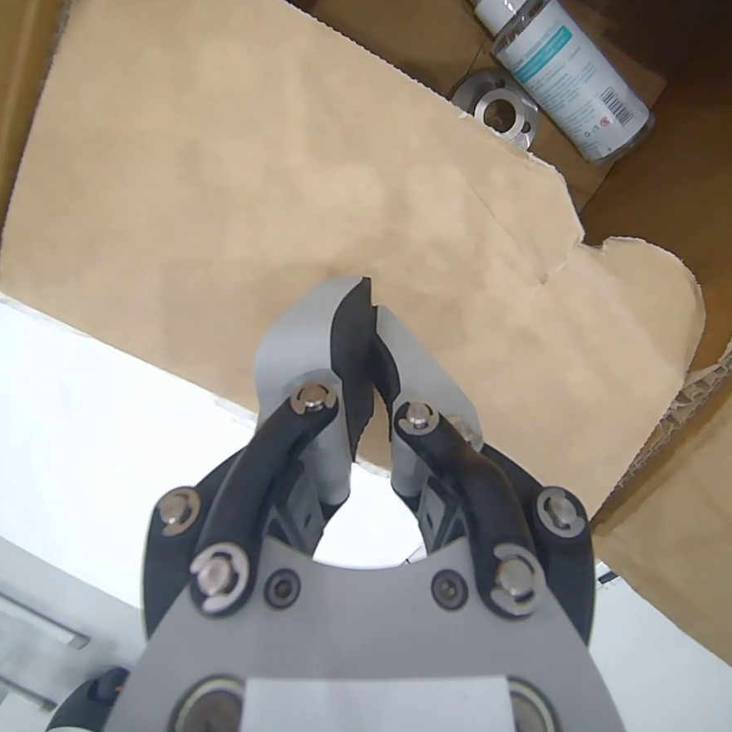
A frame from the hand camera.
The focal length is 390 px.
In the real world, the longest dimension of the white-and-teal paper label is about 0.08m.
